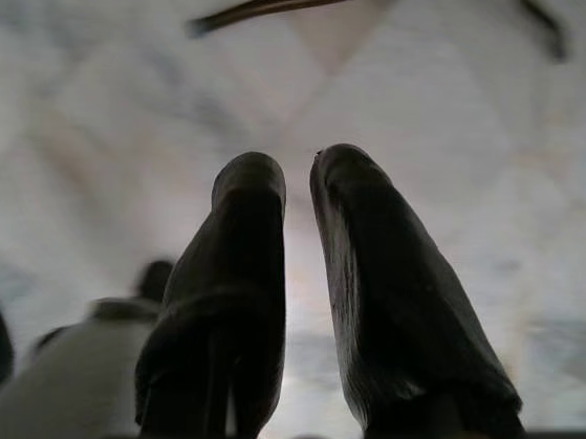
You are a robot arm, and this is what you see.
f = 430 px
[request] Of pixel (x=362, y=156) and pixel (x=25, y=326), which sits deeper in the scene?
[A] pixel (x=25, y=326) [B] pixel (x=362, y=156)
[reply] A
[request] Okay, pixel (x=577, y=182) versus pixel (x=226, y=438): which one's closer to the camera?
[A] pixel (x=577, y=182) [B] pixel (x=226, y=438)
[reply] B
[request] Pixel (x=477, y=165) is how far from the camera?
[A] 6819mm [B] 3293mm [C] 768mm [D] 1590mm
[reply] C
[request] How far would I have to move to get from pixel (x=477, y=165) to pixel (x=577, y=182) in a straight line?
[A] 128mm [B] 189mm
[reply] B
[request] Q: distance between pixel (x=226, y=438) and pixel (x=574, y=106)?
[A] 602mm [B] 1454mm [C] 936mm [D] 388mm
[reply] C
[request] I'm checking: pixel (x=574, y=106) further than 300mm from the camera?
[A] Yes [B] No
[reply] A
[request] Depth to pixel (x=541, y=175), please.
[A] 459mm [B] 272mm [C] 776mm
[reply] C
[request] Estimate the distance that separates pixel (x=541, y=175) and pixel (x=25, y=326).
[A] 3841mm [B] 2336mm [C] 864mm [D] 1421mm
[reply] C
